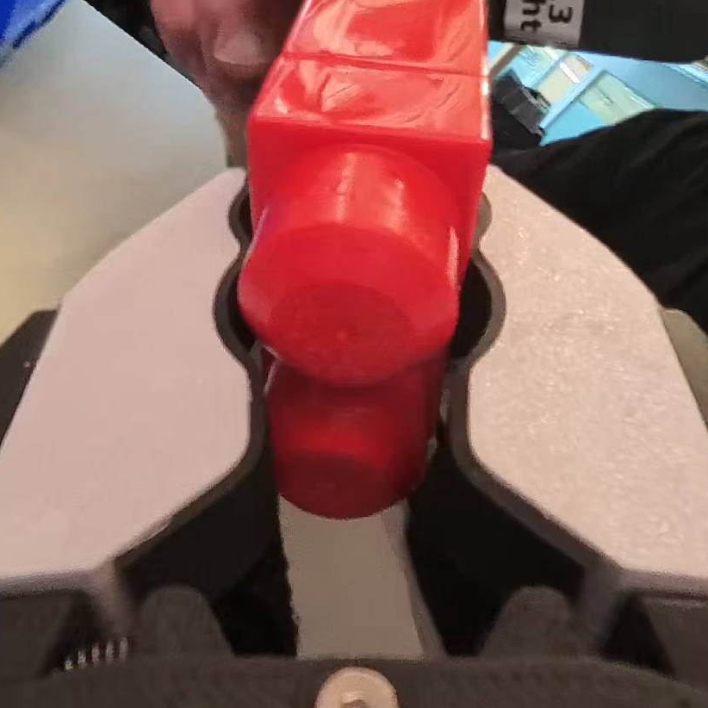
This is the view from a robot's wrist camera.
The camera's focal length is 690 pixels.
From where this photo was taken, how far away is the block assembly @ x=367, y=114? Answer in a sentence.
The camera sees the block assembly @ x=367, y=114 at a depth of 86 mm.
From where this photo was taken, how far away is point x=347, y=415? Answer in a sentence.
The camera sees point x=347, y=415 at a depth of 98 mm.
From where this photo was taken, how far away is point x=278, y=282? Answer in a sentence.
The camera sees point x=278, y=282 at a depth of 81 mm.
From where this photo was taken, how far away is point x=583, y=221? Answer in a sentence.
The camera sees point x=583, y=221 at a depth of 463 mm.
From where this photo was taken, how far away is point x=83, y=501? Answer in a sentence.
The camera sees point x=83, y=501 at a depth of 72 mm.
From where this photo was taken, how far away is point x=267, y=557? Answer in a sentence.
The camera sees point x=267, y=557 at a depth of 315 mm.
